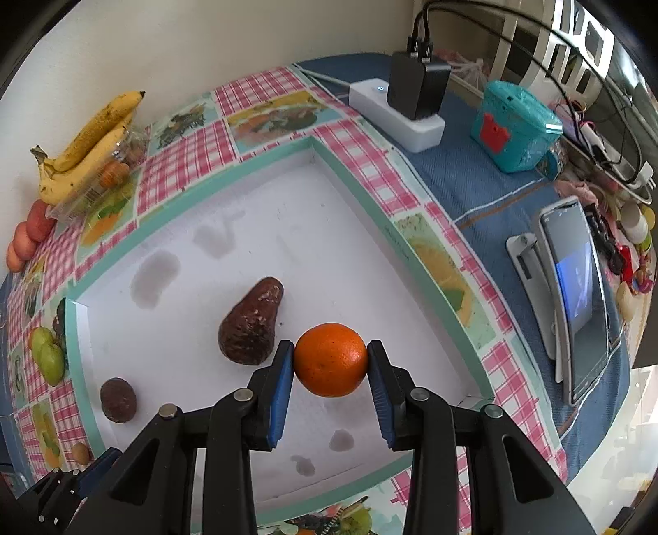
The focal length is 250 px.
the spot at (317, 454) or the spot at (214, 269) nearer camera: the spot at (317, 454)
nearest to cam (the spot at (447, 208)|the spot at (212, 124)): the spot at (447, 208)
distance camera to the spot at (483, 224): 18.1 centimetres
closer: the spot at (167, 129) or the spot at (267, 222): the spot at (267, 222)
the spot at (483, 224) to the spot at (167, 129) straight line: 42.8 centimetres
